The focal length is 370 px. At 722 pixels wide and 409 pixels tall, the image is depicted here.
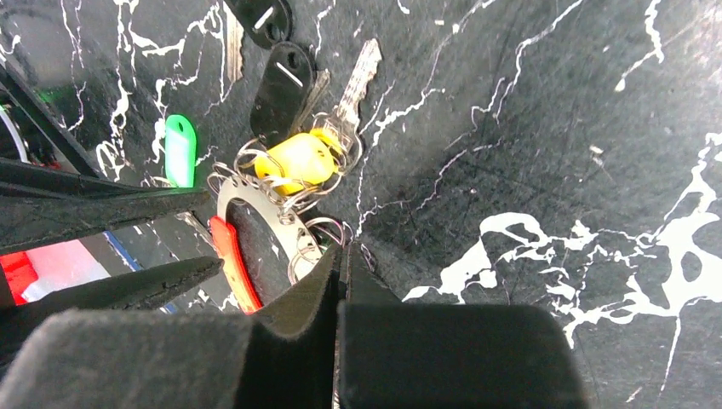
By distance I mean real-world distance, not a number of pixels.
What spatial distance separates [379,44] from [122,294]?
0.12 m

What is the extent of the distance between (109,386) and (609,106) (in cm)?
11.9

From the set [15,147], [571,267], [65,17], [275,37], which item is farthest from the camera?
[15,147]

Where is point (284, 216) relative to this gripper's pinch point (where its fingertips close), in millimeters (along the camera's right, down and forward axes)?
(-28, -14, 25)

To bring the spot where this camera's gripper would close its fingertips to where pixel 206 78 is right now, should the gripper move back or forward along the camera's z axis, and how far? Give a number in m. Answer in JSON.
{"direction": "forward", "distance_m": 0.025}

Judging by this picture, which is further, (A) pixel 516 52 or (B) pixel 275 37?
(B) pixel 275 37

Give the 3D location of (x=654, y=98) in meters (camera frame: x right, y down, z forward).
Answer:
(0.075, -0.028, 0.093)

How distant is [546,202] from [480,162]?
2.4 cm

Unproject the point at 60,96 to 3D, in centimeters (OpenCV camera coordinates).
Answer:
(-21.4, -7.9, 25.9)

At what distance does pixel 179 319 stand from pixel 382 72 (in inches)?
4.47

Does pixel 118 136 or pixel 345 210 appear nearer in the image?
pixel 345 210

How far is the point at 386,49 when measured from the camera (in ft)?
0.41

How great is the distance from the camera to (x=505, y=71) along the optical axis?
0.11 m

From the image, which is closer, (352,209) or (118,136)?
(352,209)

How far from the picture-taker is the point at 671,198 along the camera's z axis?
10.0 cm

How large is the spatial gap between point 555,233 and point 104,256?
0.38 metres

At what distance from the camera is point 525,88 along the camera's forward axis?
10.8cm

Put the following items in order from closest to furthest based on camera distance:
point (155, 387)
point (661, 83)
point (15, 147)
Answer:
point (155, 387), point (661, 83), point (15, 147)

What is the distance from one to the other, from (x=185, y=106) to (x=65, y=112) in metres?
0.14

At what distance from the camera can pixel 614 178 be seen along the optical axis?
10.5 cm

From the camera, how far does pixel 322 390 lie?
0.211ft

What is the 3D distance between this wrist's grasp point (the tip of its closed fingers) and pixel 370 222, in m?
0.02

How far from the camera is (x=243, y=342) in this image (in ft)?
0.11

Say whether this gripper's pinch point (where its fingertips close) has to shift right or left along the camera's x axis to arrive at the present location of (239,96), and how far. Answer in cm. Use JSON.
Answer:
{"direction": "left", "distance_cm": 4.8}

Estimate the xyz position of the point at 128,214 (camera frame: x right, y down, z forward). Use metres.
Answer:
(-0.075, 0.002, 0.117)

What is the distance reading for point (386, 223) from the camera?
6.09 inches

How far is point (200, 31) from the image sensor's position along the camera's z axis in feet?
0.54
